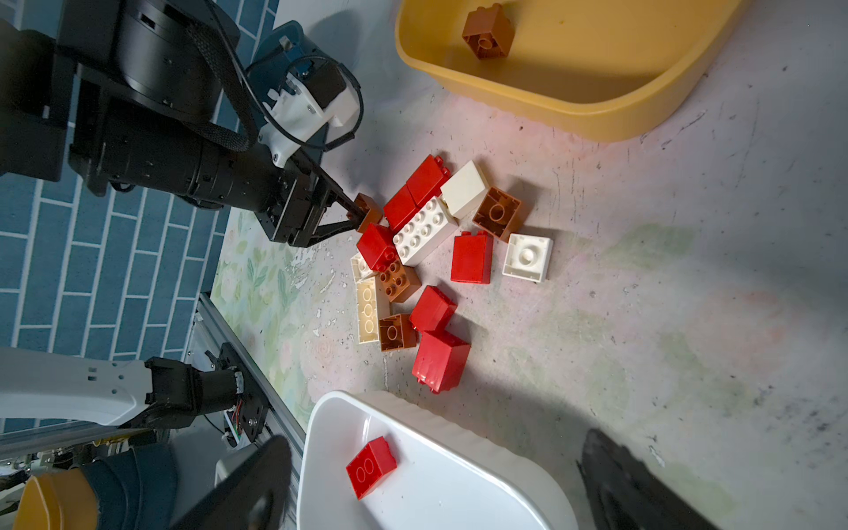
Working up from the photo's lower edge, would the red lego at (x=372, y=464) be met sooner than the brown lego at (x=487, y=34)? Yes
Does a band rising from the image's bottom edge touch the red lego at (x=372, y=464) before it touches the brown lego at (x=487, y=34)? Yes
